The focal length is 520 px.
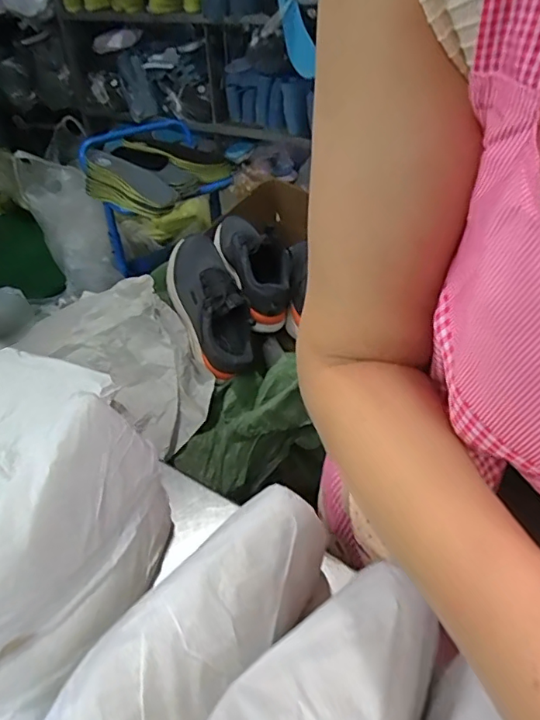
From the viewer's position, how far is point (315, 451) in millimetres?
920

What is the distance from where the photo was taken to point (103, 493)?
1.341 feet

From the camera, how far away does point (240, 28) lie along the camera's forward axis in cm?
178.3

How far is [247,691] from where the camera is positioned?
0.998 feet

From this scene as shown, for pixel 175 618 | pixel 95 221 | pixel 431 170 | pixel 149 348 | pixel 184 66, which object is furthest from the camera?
pixel 184 66

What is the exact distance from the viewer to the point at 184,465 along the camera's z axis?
0.86 m

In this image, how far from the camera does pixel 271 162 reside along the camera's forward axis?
6.504ft

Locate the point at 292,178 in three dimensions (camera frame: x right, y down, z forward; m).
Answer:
(0.085, -0.698, 1.974)

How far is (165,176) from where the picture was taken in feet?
4.54

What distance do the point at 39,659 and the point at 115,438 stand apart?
0.528ft

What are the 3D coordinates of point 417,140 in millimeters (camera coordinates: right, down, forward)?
(53, -80, 188)

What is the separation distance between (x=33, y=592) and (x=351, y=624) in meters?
0.22

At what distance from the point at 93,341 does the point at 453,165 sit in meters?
0.82

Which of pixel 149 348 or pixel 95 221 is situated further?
pixel 95 221

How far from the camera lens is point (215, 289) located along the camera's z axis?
928mm

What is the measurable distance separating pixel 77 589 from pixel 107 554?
3.3cm

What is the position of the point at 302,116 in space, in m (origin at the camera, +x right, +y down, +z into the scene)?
(0.101, -0.786, 1.653)

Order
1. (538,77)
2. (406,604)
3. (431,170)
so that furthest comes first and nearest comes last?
(406,604)
(431,170)
(538,77)

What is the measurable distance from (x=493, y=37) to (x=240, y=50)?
1.98 metres

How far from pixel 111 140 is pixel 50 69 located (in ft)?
3.26

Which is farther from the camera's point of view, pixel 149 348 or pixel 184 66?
pixel 184 66

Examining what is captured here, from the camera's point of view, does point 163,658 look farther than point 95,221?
No

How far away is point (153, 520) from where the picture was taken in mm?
454
